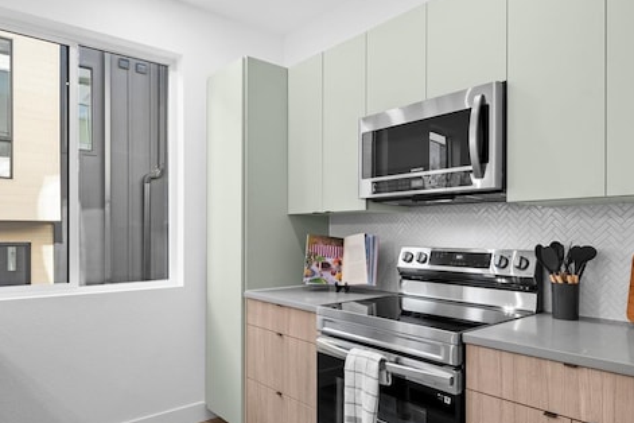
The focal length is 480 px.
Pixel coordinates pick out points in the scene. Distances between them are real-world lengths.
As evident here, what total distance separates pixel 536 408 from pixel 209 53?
111 inches

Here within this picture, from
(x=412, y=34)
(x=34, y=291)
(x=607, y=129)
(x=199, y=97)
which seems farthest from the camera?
(x=199, y=97)

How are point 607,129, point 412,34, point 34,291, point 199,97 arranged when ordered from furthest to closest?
point 199,97 → point 34,291 → point 412,34 → point 607,129

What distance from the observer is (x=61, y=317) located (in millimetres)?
2660

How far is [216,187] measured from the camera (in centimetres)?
303

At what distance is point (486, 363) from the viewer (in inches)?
60.2

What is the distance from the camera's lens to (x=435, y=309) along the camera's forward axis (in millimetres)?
2198

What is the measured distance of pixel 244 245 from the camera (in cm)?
277

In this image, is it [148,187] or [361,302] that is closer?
[361,302]

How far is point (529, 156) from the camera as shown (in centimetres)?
173

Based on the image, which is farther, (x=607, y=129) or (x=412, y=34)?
(x=412, y=34)

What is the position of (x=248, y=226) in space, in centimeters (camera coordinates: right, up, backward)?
(-39, -9, -277)

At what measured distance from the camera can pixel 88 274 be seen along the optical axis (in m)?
2.91

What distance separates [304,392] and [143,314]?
118cm

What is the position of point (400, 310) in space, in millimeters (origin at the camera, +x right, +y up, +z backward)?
(394, -466, -2231)

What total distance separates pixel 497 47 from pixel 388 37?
62cm

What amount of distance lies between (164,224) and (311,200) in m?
1.04

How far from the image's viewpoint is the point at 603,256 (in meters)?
1.83

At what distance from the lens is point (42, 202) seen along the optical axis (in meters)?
2.78

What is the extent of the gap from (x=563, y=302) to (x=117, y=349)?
7.80 feet

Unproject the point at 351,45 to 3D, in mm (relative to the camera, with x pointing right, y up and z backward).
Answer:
(184, 852, -2518)

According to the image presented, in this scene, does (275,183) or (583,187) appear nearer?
(583,187)

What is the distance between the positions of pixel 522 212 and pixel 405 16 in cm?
104
